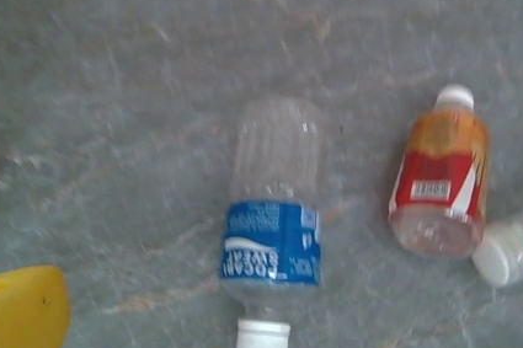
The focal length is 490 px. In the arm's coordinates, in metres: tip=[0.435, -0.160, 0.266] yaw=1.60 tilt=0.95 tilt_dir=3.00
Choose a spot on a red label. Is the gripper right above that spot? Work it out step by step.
Red label: at (441, 183)
Spot straight below the gripper: (220, 339)
Gap right in the picture ~ 0.131 m
Gap up in the picture ~ 0.088 m
Picture right, in the arm's axes = (cos(yaw), sin(yaw)) = (cos(1.60), sin(1.60)) = (-0.029, 1.000)
Picture up, in the arm's axes = (-sin(yaw), cos(yaw)) = (-1.000, -0.029)
Move = gap right * picture right + gap up * picture up = 0.131 * (-0.029, 1.000) + 0.088 * (-1.000, -0.029) = (-0.092, 0.128) m
Target = tip + move = (0.435, -0.160) + (-0.092, 0.128) = (0.343, -0.032) m
Distance to move = sqrt((-0.092)**2 + 0.128**2) = 0.158 m
Lined up (within 0.02 m)? 0.158 >= 0.02, so no
